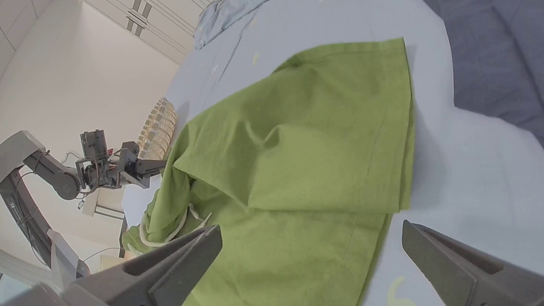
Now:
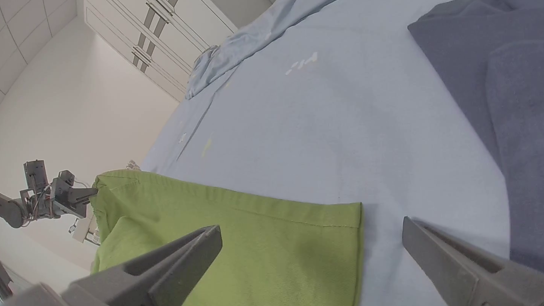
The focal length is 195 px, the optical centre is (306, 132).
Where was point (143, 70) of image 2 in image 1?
[138, 34]
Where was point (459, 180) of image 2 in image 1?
[426, 23]
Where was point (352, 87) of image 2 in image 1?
[370, 1]
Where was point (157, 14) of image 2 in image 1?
out of view
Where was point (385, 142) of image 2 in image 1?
[392, 17]
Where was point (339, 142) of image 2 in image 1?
[369, 22]
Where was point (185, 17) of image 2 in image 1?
out of view
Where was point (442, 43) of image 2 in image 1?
out of view
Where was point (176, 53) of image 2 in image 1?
[174, 12]
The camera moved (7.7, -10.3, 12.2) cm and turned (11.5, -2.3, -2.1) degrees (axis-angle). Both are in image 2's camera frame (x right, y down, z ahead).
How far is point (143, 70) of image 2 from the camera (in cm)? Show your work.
Match in image 1: (138, 34)
Lens distortion: too large to triangulate
Estimated depth ~ 172.6 cm
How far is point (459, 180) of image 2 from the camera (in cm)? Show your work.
Match in image 1: (426, 23)
Lens distortion: too large to triangulate
Estimated depth ~ 7.6 cm
